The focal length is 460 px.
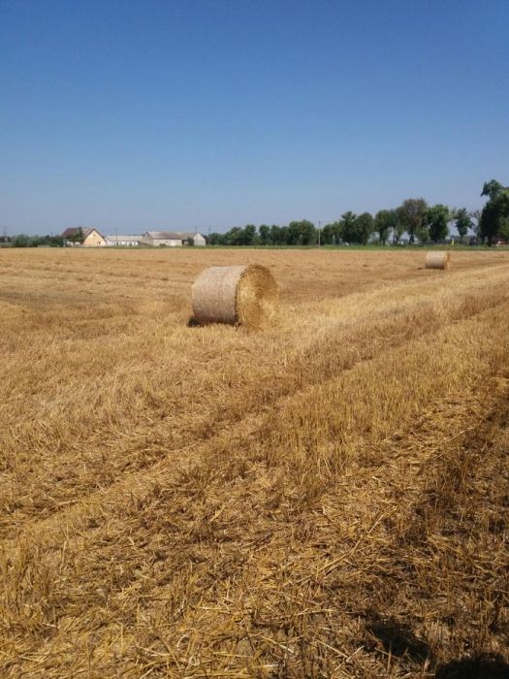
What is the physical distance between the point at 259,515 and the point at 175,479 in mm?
828

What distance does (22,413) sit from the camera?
5.10m

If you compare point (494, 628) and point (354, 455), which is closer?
point (494, 628)

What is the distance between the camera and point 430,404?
5.34 meters

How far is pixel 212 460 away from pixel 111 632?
1779mm

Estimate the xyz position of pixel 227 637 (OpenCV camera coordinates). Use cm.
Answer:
(-13, 148, 230)

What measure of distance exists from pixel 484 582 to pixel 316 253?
55.4 metres

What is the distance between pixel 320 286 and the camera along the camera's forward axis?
1942cm

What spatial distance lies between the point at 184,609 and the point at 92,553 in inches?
30.9

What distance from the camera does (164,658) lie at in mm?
2189

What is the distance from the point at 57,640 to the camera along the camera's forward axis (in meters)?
2.29

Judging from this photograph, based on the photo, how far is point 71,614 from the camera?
244 centimetres

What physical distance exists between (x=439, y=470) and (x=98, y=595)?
269cm

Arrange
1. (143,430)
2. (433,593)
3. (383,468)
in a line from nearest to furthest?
(433,593) → (383,468) → (143,430)

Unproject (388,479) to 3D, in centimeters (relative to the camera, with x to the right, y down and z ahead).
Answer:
(108, 113, 375)

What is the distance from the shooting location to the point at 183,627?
7.73 ft

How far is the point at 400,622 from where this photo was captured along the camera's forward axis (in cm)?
236

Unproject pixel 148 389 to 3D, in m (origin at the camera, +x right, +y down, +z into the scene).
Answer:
(-1.30, 0.62, 5.72)

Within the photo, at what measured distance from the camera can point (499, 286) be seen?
18000 mm

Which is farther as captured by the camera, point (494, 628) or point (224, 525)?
point (224, 525)

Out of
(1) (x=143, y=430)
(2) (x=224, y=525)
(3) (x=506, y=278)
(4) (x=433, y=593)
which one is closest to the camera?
(4) (x=433, y=593)

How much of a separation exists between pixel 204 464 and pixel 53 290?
51.3 feet
